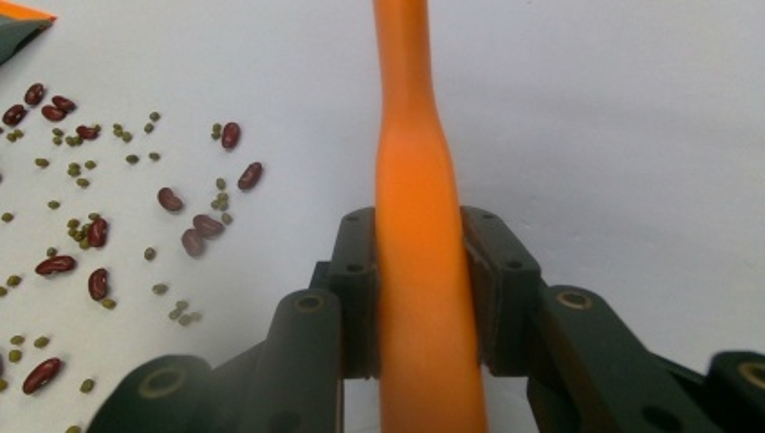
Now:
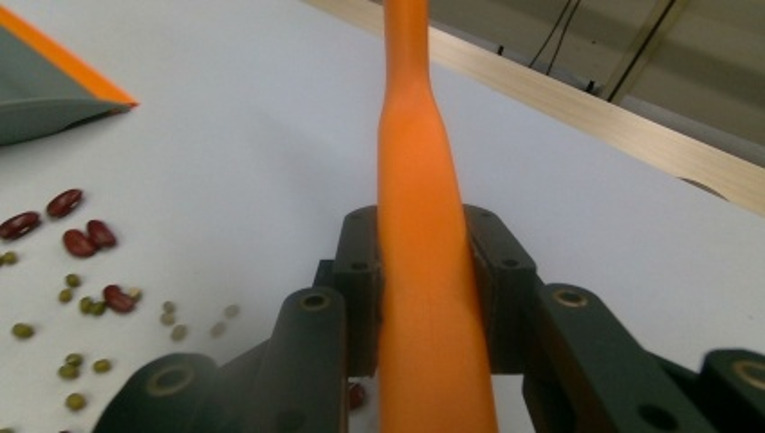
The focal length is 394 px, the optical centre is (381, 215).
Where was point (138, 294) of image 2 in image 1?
[97, 127]
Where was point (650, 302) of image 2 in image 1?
[450, 18]
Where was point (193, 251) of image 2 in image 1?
[124, 95]
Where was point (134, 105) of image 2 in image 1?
[54, 19]
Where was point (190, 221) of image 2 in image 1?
[116, 78]
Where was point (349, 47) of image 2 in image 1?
out of view
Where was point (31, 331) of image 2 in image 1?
[46, 161]
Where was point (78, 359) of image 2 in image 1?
[76, 165]
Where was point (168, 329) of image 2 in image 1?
[121, 138]
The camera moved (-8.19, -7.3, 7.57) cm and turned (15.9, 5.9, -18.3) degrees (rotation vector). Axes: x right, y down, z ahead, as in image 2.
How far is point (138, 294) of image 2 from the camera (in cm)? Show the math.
Same point in image 1: (97, 127)
Lens distortion: small
Corrected for the turn = (97, 127) rotated by (-15.9, -5.9, 18.3) degrees = (76, 141)
Shift in y = 141 - 294 = -153 px
Pixels from centre = 141 - 215 = -74 px
Depth = (focal length * move down - pixels from centre * move ahead) / shift = (394 * (-7.3) - (-74) * 7.57) / (-153) = (-2876.2 - (-560.18)) / (-153) = -2316.02 / (-153) = 15.1 cm
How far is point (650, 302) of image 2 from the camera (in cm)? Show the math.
Same point in image 1: (450, 18)
Lens distortion: small
Corrected for the turn = (450, 18) rotated by (-15.9, -5.9, 18.3) degrees = (441, 163)
Shift in x = 441 - 650 = -209 px
Pixels from centre = 441 - 381 = 60 px
Depth = (focal length * move right - pixels from centre * move ahead) / shift = (394 * (-8.19) - 60 * 7.57) / (-209) = (-3226.86 - 454.2) / (-209) = -3681.06 / (-209) = 17.6 cm
